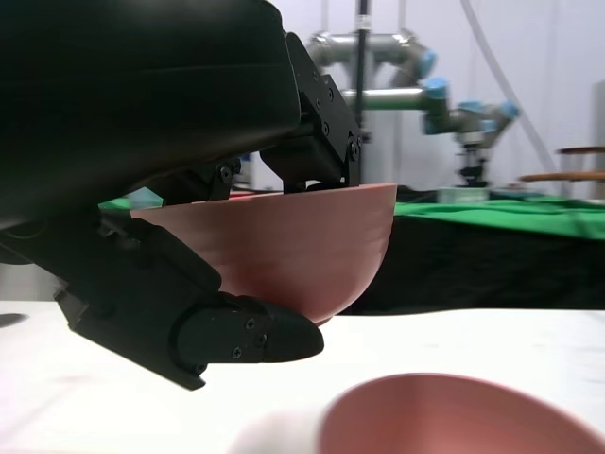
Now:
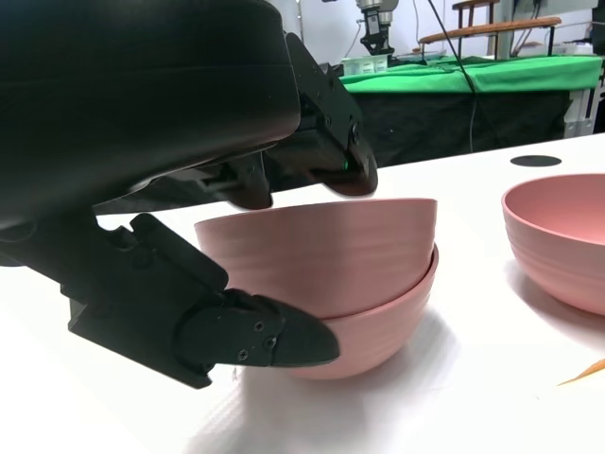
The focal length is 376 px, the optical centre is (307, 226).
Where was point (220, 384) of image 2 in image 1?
out of view
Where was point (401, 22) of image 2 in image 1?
[499, 158]
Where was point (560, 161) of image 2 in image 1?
out of view
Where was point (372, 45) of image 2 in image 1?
[470, 178]
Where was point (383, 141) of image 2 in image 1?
[476, 274]
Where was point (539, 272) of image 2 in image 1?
out of view
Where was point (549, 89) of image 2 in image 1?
out of view
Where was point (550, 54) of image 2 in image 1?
out of view
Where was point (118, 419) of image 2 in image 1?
out of view
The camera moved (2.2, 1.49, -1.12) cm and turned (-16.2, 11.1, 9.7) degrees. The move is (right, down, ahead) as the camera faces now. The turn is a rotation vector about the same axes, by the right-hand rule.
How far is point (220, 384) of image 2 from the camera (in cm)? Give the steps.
Match in image 1: out of view, so can't triangulate
Depth: about 19.5 cm
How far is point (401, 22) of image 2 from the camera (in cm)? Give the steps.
Match in image 1: (499, 158)
Lens distortion: small
Without the rotation = (499, 158) rotated by (16.2, -11.1, -9.7) degrees = (406, 22)
Parallax in x = 406 - 401 = 5 px, too small to triangulate
Depth: about 179.1 cm
